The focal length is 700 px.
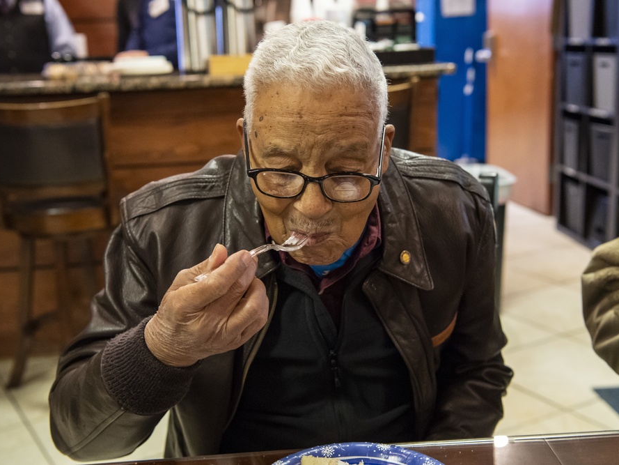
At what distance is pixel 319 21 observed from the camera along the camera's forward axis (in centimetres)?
108

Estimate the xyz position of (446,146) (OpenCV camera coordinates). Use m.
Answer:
(1.40, -0.88, 7.07)

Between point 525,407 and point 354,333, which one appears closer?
point 354,333

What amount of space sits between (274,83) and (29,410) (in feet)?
7.23

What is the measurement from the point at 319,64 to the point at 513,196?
5.08m

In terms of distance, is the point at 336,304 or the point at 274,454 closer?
the point at 274,454

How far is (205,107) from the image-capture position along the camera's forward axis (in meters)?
2.94

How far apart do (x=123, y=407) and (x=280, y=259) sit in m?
0.34

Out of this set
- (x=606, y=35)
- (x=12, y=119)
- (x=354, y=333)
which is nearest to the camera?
(x=354, y=333)

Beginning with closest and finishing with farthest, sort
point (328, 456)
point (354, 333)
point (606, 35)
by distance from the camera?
point (328, 456) → point (354, 333) → point (606, 35)

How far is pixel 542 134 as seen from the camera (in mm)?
5131

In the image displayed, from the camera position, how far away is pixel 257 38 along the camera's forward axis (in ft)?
11.1

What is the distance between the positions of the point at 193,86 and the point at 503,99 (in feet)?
11.6

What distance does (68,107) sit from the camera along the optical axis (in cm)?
248

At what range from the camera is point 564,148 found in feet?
16.0

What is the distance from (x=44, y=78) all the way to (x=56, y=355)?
1.26 m

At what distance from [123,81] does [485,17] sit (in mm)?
4837

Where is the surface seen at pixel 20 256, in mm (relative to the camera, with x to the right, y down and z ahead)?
(-1182, 100, 2861)

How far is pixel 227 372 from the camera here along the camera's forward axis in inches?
45.6

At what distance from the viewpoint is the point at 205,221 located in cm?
122

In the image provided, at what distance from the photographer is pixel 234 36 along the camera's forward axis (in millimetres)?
3088

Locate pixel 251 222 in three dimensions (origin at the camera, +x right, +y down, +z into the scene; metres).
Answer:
(-0.10, -0.02, 1.18)

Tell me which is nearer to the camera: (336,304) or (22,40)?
(336,304)
